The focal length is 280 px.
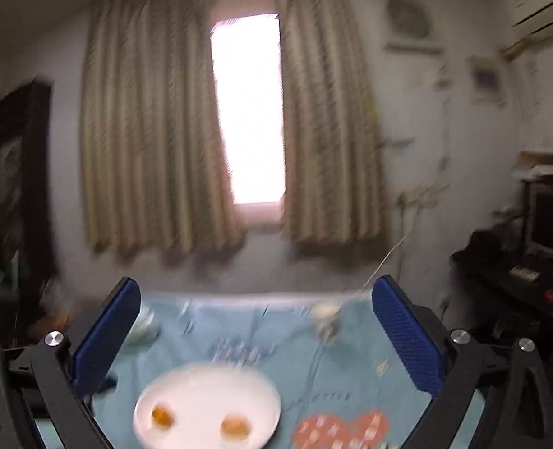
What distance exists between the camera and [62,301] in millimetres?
1003

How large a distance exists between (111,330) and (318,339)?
0.62 metres

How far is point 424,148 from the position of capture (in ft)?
3.79

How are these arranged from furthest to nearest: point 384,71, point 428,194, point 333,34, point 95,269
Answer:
point 95,269 > point 428,194 > point 384,71 > point 333,34

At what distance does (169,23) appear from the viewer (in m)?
1.04

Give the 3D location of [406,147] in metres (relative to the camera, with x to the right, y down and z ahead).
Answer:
(0.613, -0.348, 1.162)

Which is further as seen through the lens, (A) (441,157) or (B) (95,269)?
(B) (95,269)

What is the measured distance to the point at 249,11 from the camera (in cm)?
104.6

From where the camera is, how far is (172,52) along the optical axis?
3.496 ft

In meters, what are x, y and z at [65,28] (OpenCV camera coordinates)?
(-1.400, -1.282, 1.077)

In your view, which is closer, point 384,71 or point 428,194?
point 384,71

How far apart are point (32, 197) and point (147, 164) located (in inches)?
32.29

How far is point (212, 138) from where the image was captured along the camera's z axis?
112.3 centimetres

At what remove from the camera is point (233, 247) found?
130.8 cm

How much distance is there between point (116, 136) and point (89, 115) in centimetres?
24.0

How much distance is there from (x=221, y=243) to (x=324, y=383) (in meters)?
0.83

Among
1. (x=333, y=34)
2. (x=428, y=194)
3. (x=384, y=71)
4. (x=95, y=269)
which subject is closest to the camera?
(x=333, y=34)

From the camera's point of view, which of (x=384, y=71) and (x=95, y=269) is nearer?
(x=384, y=71)

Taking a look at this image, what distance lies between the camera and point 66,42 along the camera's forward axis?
1102 millimetres

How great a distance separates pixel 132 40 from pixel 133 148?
58.9cm

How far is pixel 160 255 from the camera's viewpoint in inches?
52.58

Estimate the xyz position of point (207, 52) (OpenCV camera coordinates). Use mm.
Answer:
(-306, -782, 1058)

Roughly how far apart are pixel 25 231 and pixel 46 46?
129.8 centimetres
